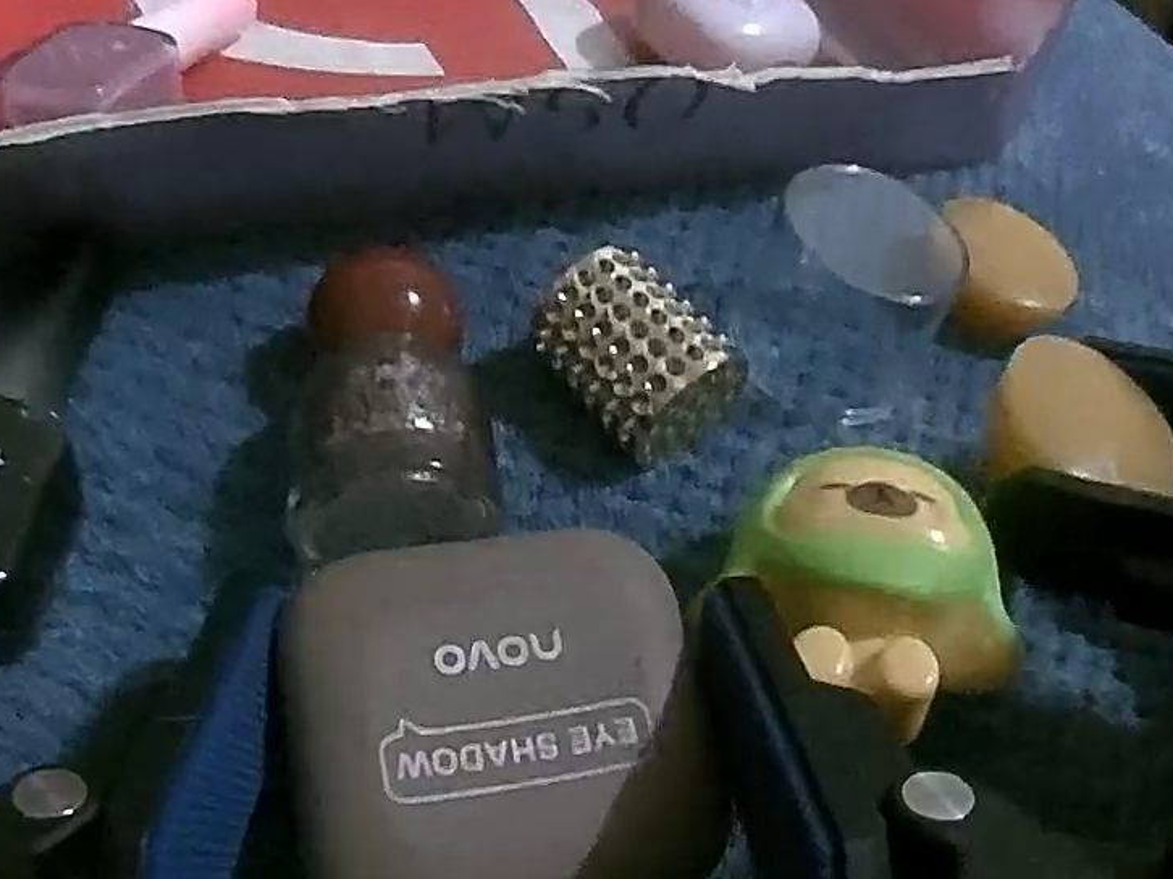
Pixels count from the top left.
To place the brown ball cap at 386,304 at the studded silver cylinder, the robot would have to move it horizontally to the right in the image.
the pale lilac round case at 732,20 is the destination; in depth from the camera, the grey eye-shadow case at 490,739 goes farther
direction to move the studded silver cylinder to reach the pink-capped bottle, left or right: left
